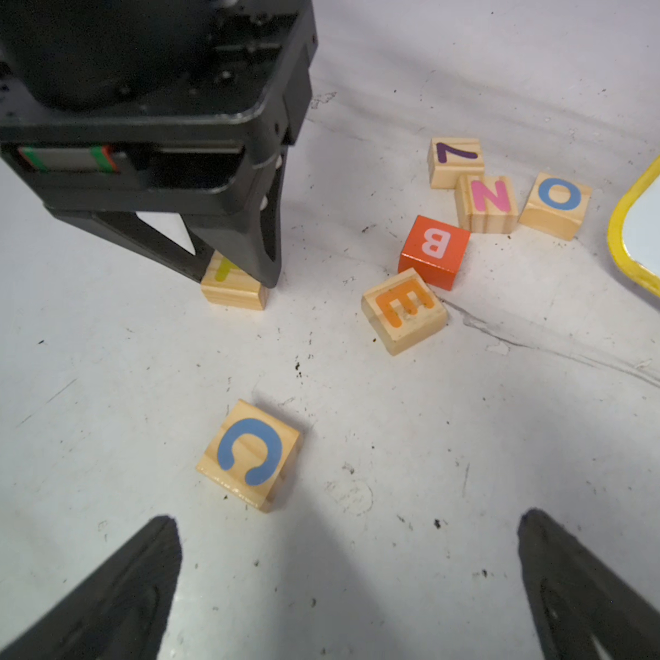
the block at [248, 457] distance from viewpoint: 14.2 cm
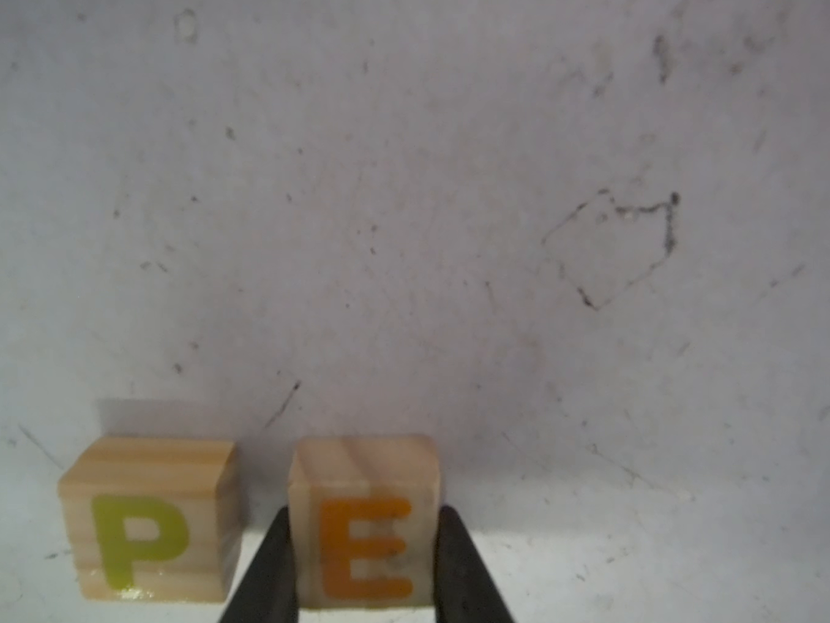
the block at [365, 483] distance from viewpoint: 8.0 cm
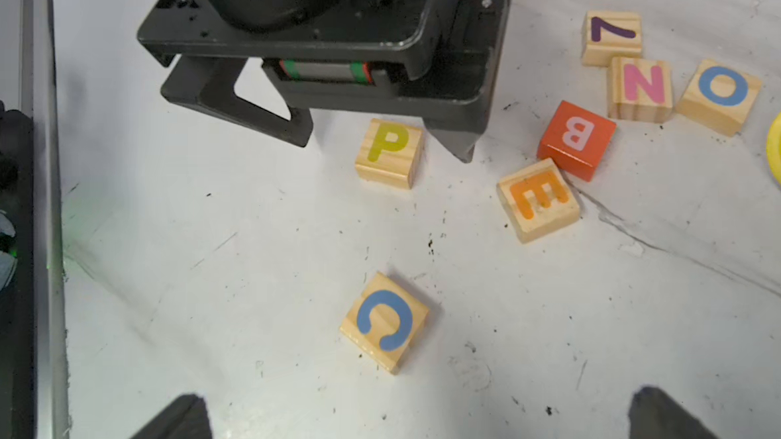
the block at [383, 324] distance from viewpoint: 19.6 cm
